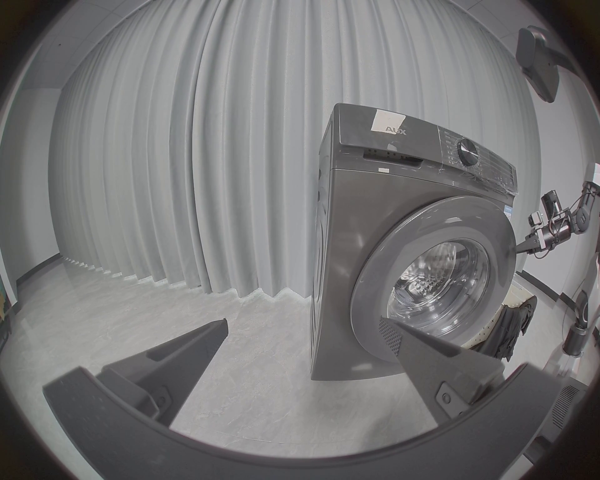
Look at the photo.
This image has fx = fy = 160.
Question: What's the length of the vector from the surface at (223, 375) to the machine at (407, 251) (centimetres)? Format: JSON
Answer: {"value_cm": 75.5}

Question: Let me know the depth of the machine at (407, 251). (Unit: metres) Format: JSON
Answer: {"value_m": 0.281}

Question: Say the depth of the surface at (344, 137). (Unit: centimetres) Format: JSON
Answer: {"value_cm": 23.7}

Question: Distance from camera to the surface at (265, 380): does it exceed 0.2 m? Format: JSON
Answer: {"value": true}

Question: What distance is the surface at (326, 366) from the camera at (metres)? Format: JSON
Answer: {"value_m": 0.449}

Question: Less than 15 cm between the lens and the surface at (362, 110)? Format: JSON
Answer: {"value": false}

